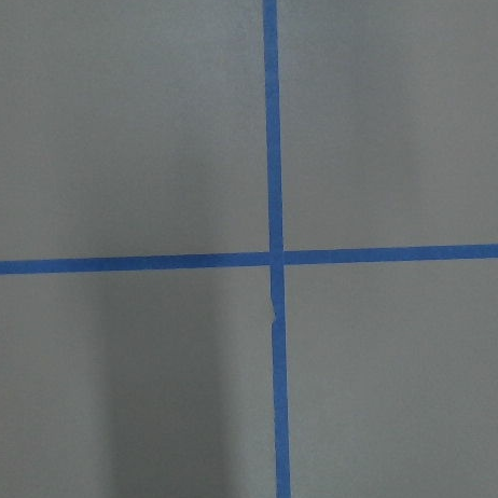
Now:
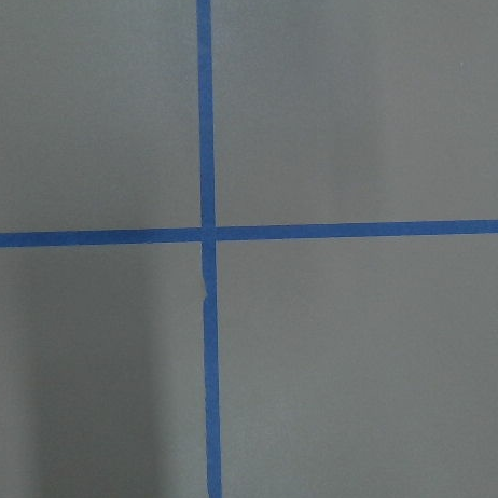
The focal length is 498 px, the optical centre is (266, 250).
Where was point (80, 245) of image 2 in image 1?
[153, 269]
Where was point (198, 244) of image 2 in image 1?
[267, 268]
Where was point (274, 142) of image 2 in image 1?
[341, 166]
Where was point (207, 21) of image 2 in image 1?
[274, 48]
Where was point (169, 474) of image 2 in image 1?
[240, 494]
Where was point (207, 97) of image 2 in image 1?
[274, 123]
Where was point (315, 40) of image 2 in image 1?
[382, 63]
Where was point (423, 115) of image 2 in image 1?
[493, 135]
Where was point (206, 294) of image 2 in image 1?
[274, 317]
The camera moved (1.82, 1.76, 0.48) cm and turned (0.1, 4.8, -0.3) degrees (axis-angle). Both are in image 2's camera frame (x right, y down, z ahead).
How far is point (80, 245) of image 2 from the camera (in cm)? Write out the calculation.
In image 1: (153, 269)
Lens distortion: small
Without the rotation = (153, 269) rotated by (-0.1, -4.8, 0.3) degrees = (108, 270)
Shift in x = 108 - 80 = 28 px
Pixels from centre = 108 - 266 = -158 px
Depth = (focal length * move right - pixels from centre * move ahead) / shift = (498 * 1.82 - (-158) * 0.48) / 28 = (906.36 - (-75.84)) / 28 = 982.2 / 28 = 35.1 cm
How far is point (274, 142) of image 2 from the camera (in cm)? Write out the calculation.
In image 1: (341, 166)
Lens distortion: small
Without the rotation = (341, 166) rotated by (-0.1, -4.8, 0.3) degrees = (299, 168)
Shift in y = 168 - 142 = 26 px
Pixels from centre = 168 - 250 = -82 px
Depth = (focal length * move down - pixels from centre * move ahead) / shift = (498 * 1.76 - (-82) * 0.48) / 26 = (876.48 - (-39.36)) / 26 = 915.84 / 26 = 35.2 cm
